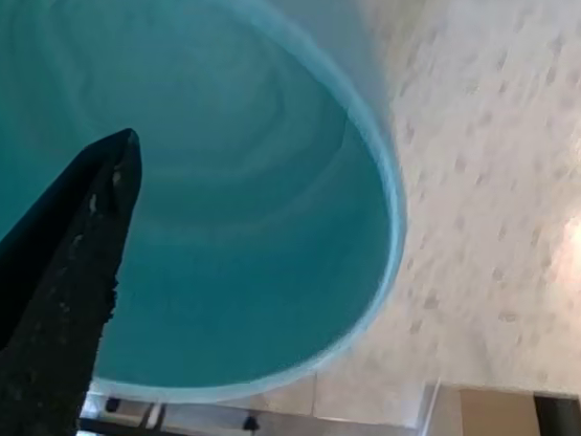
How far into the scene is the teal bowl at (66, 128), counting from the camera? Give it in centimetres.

18.0 cm

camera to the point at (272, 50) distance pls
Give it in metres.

0.168 m

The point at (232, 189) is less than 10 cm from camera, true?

no

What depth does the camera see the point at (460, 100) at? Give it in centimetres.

16.9 cm

